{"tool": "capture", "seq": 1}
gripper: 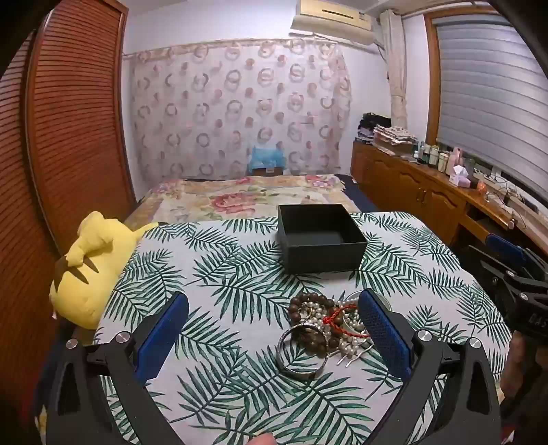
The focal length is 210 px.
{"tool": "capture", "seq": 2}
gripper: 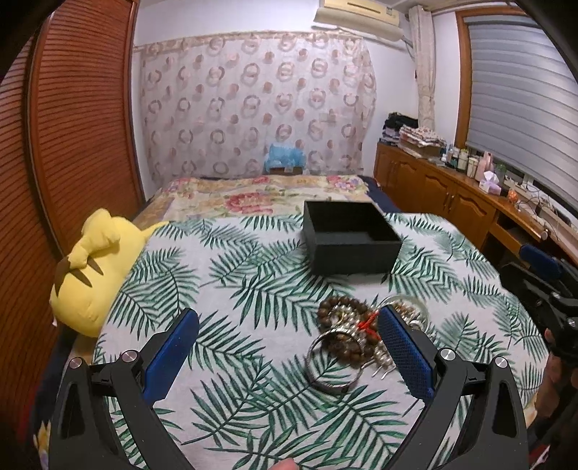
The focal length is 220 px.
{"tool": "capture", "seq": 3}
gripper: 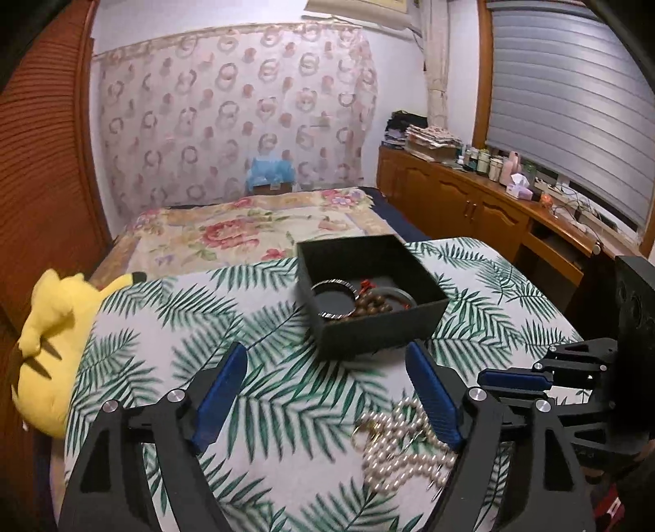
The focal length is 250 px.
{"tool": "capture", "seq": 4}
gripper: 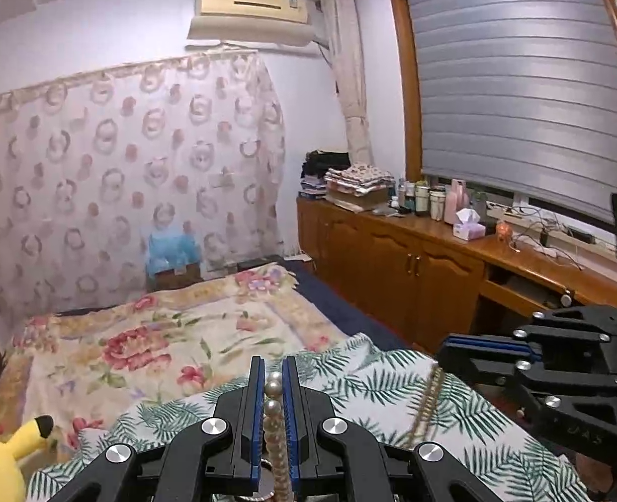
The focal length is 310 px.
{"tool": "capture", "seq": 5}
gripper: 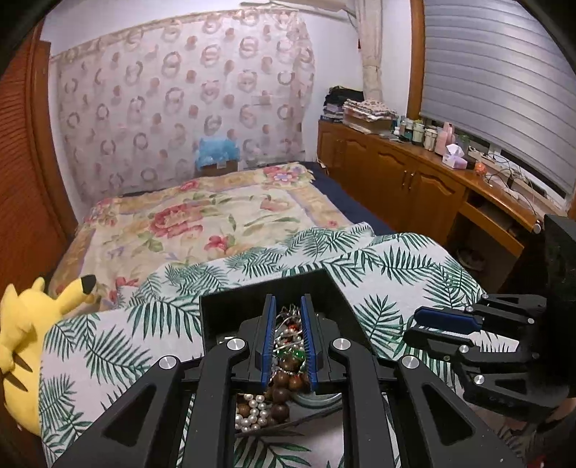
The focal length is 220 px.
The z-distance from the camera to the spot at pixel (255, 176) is 1268 mm.
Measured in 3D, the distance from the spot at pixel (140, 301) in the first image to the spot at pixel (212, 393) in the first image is 181 mm.
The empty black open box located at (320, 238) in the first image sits 404 mm from the camera.
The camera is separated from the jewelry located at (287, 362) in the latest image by 173 mm.
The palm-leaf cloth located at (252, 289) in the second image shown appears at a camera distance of 289 mm.
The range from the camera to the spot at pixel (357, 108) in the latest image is 1461 mm.
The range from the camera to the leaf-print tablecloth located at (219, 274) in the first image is 324 mm.
